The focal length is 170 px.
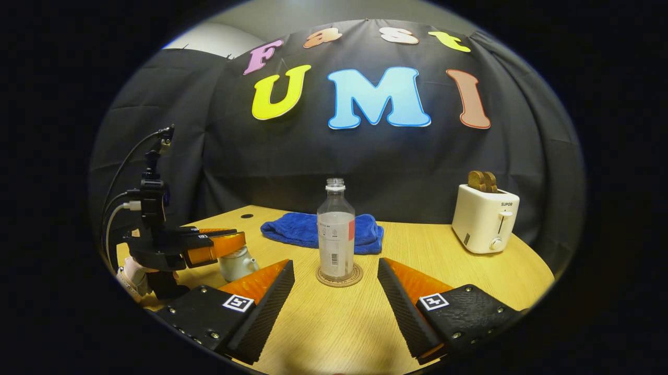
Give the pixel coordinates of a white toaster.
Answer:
(485, 219)

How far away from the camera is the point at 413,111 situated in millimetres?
489

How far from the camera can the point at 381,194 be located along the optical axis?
0.576 metres

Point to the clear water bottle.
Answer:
(336, 235)

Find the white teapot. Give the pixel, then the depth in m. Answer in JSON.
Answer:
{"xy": [236, 264], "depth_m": 0.227}

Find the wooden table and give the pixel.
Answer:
(334, 323)

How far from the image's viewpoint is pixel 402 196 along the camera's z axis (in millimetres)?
549

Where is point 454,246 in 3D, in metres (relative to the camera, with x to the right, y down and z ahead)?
(0.311, 0.158, 0.330)

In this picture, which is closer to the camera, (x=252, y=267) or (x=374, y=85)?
(x=252, y=267)

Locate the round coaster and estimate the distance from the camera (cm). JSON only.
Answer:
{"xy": [356, 273], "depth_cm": 28.0}

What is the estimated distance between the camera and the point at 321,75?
587 millimetres

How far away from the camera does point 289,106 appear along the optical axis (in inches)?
25.10

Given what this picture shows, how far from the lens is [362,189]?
598mm

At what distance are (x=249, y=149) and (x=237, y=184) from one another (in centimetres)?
23.9

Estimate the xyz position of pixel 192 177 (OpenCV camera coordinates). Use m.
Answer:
(-0.926, -0.114, 0.809)

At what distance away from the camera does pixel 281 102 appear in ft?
2.130

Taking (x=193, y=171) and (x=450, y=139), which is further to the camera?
(x=193, y=171)

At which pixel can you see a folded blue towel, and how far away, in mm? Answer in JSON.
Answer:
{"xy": [297, 232], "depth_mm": 453}

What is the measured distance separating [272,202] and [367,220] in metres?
0.486

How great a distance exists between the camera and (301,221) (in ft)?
1.720

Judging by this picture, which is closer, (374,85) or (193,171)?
(374,85)

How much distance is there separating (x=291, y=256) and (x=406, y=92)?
716 mm

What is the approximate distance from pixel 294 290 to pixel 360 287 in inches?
4.56
